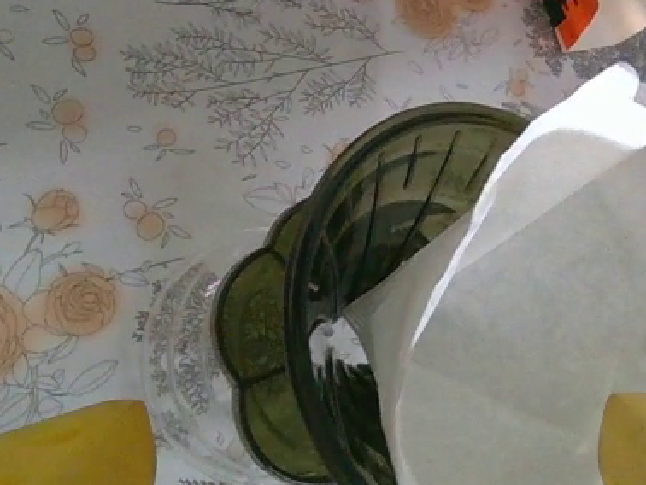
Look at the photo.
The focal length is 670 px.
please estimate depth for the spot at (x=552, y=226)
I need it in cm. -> 18.3 cm.
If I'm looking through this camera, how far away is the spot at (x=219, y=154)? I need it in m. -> 0.318 m.
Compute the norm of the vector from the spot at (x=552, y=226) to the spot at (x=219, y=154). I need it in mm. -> 180 mm.
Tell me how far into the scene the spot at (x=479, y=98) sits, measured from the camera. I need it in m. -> 0.391 m.
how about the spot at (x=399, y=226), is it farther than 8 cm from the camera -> Yep.
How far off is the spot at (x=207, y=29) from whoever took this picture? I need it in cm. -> 32.8 cm.
